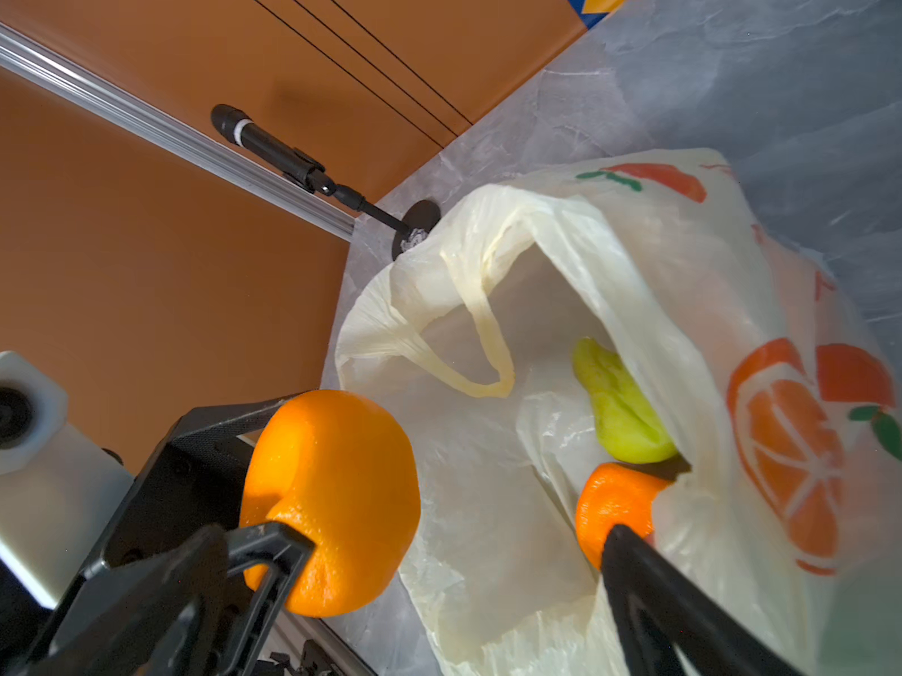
Operator: How far forward is the green fruit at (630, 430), measured from the fingertips along where the gripper points? Round it. Reply in plain English.
Robot: That'd be 12 centimeters.
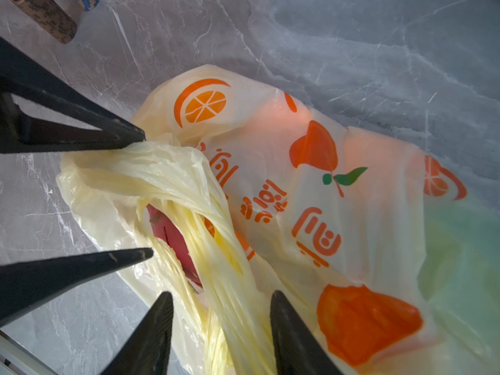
Operator: How far forward is the orange at (208, 103), measured from the fingertips along where the gripper points? Round it. Reply in plain English.
Robot: That'd be 11 centimeters.
